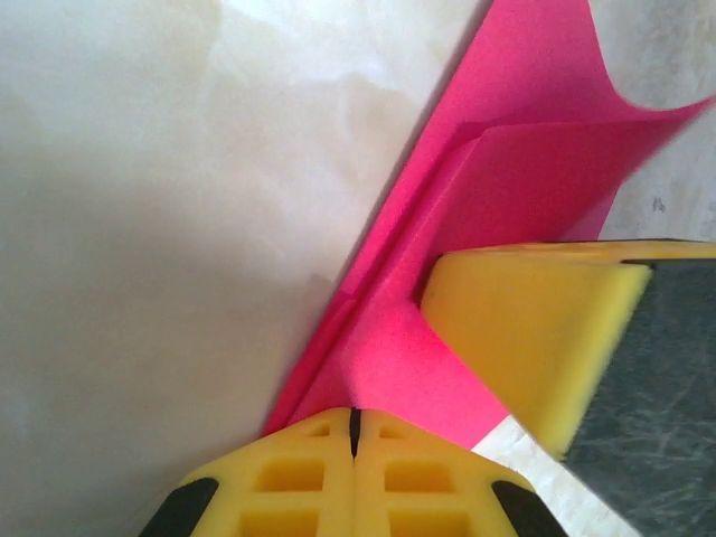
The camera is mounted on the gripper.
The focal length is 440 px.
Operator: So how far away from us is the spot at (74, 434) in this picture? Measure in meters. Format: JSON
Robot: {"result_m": 0.06}
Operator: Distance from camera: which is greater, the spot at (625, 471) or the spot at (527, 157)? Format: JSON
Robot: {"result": "spot at (527, 157)"}
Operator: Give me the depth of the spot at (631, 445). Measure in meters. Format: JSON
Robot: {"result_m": 0.07}
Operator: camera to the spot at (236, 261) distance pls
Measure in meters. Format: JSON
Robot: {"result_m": 0.07}
